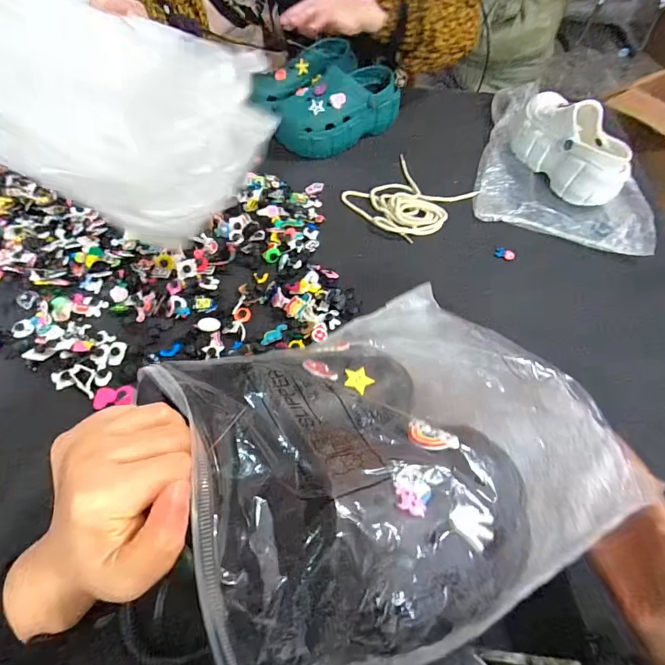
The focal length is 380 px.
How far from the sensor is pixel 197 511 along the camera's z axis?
0.629ft

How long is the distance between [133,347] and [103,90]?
346mm

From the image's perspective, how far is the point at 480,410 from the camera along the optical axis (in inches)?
14.18

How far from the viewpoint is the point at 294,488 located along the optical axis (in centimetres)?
20.8

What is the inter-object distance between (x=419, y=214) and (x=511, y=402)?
0.392 metres

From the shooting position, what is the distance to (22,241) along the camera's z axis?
57.2 centimetres

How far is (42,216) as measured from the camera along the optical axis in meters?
0.594

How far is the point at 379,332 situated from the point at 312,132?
44.4 centimetres

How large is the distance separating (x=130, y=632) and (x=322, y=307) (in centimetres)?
40.2

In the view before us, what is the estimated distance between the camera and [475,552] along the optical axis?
0.732 ft

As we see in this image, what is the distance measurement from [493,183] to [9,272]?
78.6 centimetres

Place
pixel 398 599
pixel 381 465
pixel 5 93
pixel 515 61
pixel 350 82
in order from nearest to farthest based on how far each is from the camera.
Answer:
pixel 398 599, pixel 381 465, pixel 5 93, pixel 350 82, pixel 515 61

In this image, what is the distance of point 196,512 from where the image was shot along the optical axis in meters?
0.191

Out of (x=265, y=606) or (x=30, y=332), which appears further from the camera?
(x=30, y=332)

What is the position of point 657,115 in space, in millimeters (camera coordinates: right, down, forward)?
(1026, -686, 1211)

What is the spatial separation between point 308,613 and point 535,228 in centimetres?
63.9

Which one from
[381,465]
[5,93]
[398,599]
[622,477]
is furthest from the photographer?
[5,93]

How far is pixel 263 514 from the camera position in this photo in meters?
0.199

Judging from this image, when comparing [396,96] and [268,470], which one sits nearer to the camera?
[268,470]

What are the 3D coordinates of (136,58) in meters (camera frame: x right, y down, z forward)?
(-0.263, -0.368, 0.517)

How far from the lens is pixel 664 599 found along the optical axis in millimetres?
293

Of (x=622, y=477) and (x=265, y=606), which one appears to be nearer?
(x=265, y=606)

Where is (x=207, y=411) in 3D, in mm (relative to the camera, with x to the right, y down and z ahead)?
(-78, 49, 239)
